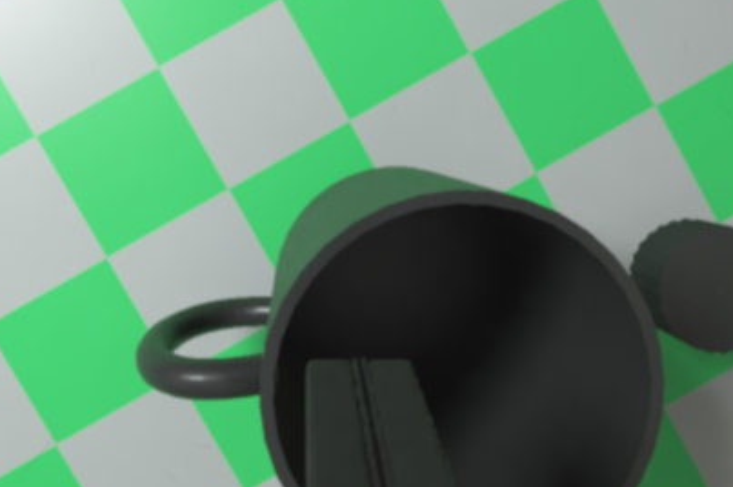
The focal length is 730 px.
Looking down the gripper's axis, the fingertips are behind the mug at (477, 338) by 0.14 m.
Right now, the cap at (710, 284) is 0.18 m from the gripper tips.
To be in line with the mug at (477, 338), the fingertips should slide 0.05 m to the right.
